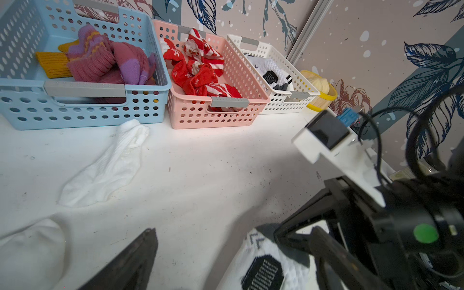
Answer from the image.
1. If the white sock at [110, 173] were moved farther out on its current side of the gripper, which way would it go in the image, right or left?
[1] left
[2] right
1
2. If the next step is grabbing the white sock at [110, 173], which way, right or left in the camera image, should the gripper head?
[1] right
[2] left
2
